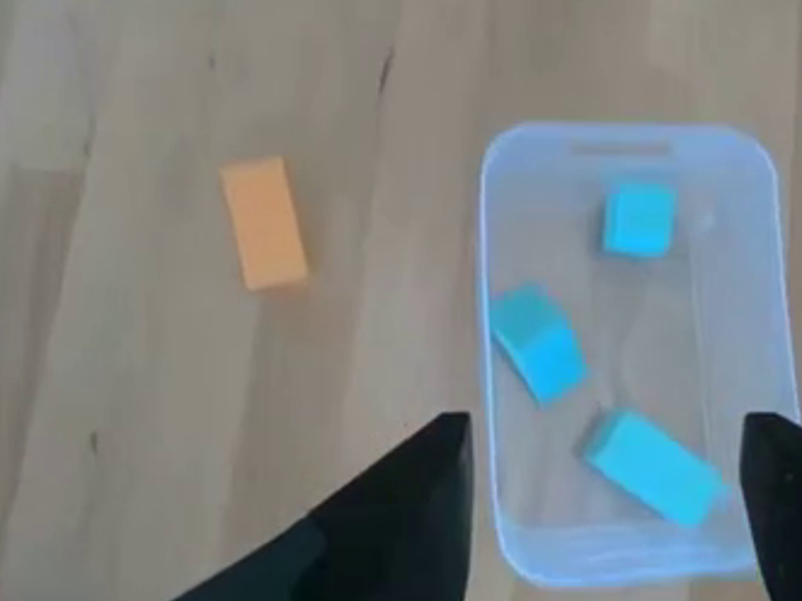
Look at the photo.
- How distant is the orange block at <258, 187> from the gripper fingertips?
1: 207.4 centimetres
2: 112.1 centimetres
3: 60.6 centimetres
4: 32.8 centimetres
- 4: 32.8 centimetres
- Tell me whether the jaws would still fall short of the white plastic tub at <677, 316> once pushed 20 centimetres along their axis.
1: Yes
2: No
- 1: Yes
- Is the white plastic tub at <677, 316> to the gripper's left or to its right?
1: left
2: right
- 2: right
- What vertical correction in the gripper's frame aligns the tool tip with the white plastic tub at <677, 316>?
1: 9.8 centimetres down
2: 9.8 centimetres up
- 1: 9.8 centimetres down
